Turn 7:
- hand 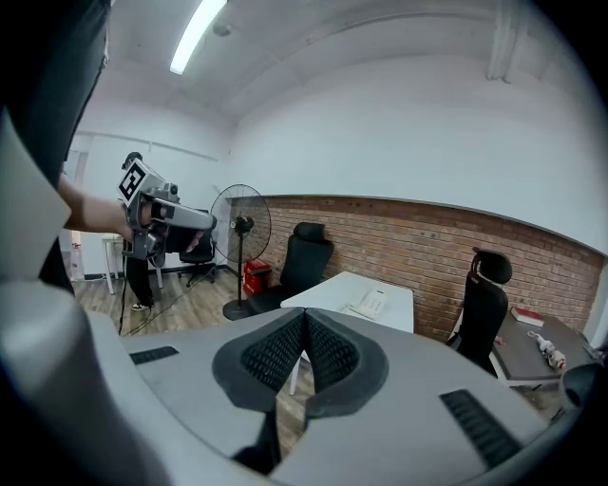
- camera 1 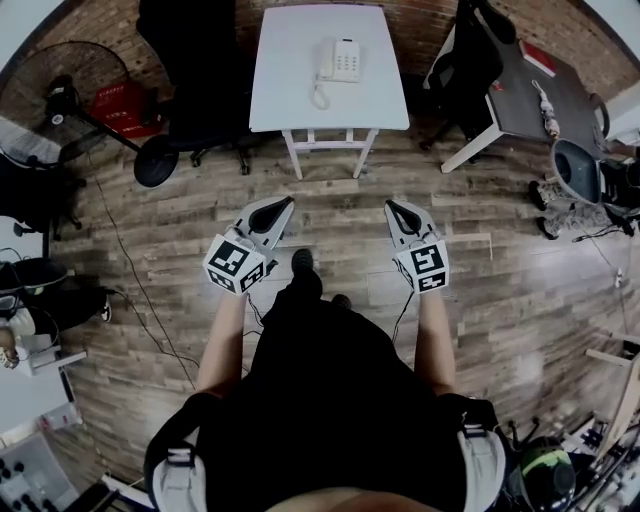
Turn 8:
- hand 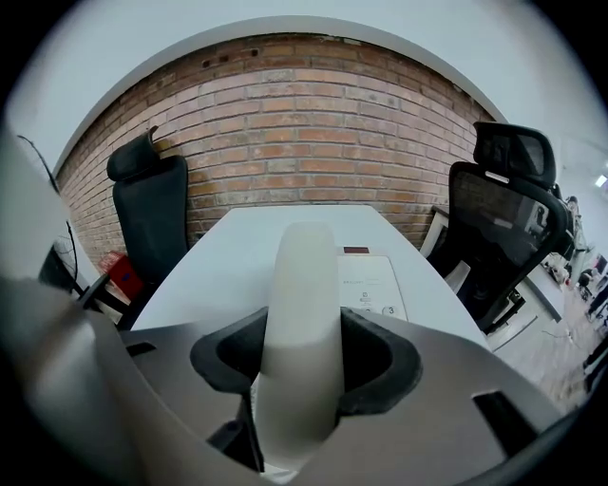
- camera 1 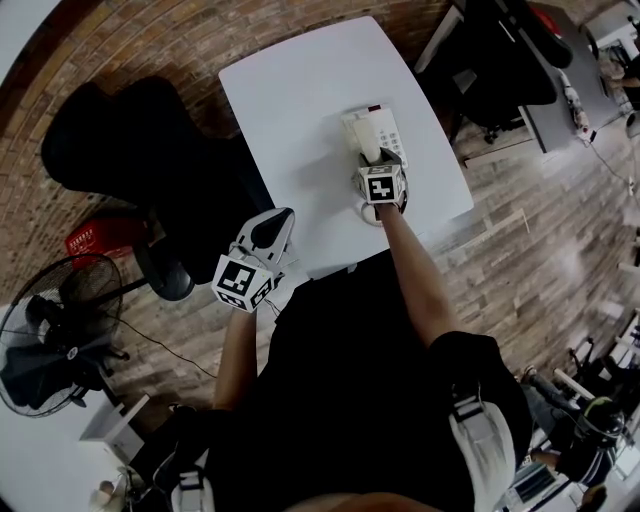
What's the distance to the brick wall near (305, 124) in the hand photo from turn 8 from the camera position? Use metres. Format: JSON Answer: {"value_m": 0.46}
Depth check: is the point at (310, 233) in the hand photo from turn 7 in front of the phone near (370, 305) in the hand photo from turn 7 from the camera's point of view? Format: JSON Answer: {"value": false}
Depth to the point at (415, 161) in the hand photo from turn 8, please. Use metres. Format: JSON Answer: {"value_m": 0.54}
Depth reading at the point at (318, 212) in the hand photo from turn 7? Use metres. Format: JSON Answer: {"value_m": 1.50}
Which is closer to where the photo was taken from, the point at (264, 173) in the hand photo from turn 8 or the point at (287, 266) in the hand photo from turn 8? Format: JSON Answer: {"value": "point at (287, 266) in the hand photo from turn 8"}
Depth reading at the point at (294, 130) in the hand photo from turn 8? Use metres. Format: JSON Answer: {"value_m": 0.46}
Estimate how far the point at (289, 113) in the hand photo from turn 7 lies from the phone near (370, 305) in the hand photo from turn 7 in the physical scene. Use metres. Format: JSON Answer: {"value_m": 2.25}
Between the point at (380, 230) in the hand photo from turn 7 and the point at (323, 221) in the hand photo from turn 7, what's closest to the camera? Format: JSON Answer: {"value": "point at (380, 230) in the hand photo from turn 7"}
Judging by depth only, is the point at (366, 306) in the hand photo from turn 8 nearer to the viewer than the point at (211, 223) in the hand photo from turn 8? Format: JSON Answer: {"value": true}
